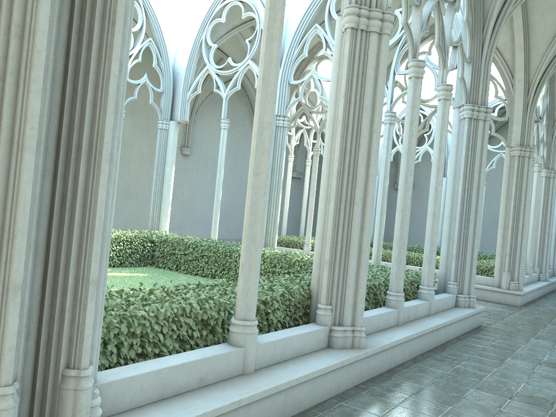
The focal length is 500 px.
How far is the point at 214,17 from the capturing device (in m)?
13.5

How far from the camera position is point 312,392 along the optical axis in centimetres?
459

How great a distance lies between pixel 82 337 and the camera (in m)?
2.68

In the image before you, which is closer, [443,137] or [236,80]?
[443,137]

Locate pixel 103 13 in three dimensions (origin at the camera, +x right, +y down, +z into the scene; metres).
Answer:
(-0.95, -1.06, 2.71)

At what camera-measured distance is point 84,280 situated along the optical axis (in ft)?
8.81

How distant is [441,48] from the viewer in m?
7.91

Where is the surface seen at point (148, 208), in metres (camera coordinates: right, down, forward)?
(-4.99, 0.00, 19.24)

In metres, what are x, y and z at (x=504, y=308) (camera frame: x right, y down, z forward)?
(5.40, 2.39, 11.93)

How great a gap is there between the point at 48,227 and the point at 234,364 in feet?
6.77

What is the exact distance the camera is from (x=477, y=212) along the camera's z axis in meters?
9.23

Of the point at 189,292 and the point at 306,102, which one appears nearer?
the point at 189,292

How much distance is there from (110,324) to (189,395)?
77 cm

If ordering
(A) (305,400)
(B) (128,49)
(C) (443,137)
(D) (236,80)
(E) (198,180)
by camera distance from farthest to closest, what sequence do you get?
1. (E) (198,180)
2. (D) (236,80)
3. (C) (443,137)
4. (A) (305,400)
5. (B) (128,49)

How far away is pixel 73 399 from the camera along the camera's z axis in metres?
2.65

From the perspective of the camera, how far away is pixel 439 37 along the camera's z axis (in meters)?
7.83

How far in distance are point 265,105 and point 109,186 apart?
1851 mm

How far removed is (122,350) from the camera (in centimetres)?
370

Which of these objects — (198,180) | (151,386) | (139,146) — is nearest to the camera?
(151,386)

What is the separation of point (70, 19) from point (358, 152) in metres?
3.45

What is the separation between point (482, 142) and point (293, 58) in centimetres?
485

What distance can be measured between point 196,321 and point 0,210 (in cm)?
234
